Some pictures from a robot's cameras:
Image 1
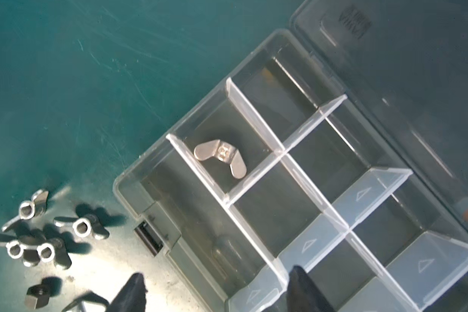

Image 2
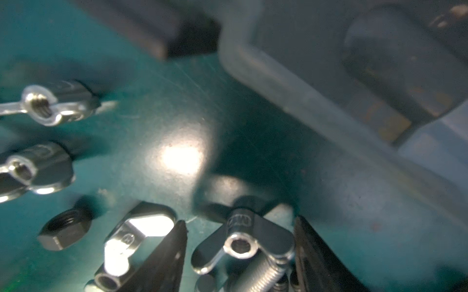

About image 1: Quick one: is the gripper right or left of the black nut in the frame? Right.
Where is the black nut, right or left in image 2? Left.
